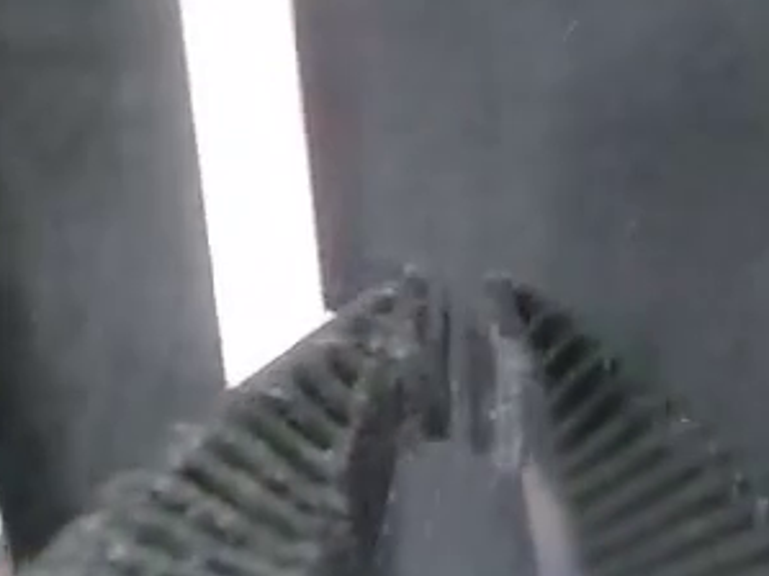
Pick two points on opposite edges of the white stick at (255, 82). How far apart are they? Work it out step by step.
Real size ≈ 1.3 cm
Opposite edges: (189, 90), (299, 77)
Size in pixels = √((299 - 189)² + (90 - 77)²) = 111 px
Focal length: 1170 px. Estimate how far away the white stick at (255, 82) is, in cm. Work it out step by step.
Depth = focal length × real size / size in pixels = 1170 × 1.3 / 111 = 13.7 cm
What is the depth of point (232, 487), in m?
0.097
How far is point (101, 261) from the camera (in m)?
0.146
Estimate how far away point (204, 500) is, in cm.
9.6
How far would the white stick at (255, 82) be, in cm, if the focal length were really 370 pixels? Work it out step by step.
Depth = focal length × real size / size in pixels = 370 × 1.3 / 111 = 4.3 cm
